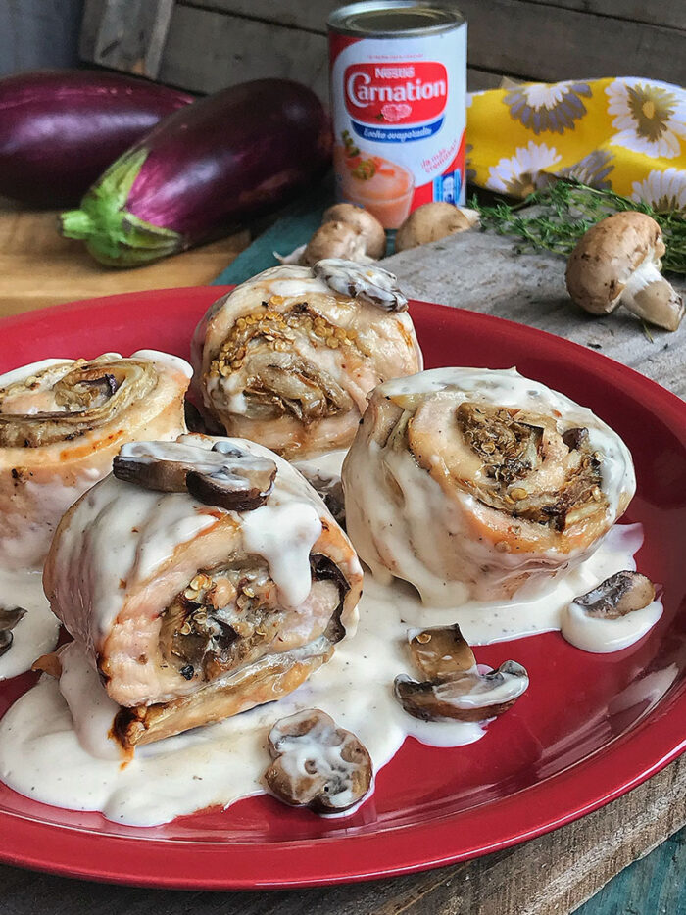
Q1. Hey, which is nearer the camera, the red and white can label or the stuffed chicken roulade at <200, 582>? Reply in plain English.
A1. the stuffed chicken roulade

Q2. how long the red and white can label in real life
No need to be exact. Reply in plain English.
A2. I'd put the red and white can label at 9 cm.

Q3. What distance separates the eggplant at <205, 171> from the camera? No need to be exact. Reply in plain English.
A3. 85 cm.

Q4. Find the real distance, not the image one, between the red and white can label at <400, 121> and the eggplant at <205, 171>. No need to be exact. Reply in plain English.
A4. They're about 12 cm apart.

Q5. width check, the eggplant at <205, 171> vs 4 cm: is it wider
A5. yes

